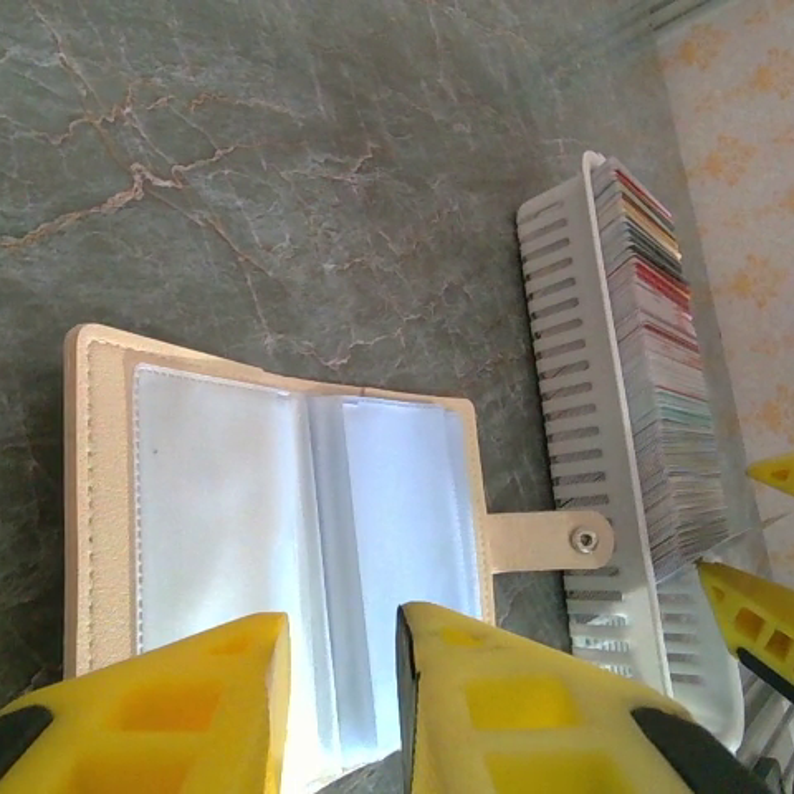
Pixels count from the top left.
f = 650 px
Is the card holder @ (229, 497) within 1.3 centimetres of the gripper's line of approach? No.
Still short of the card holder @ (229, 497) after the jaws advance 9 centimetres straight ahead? No.
